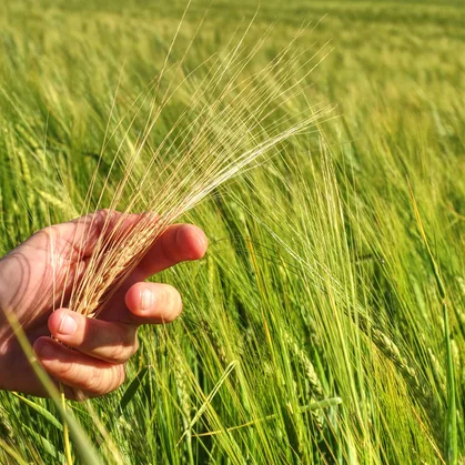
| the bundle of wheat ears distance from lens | 69 centimetres |
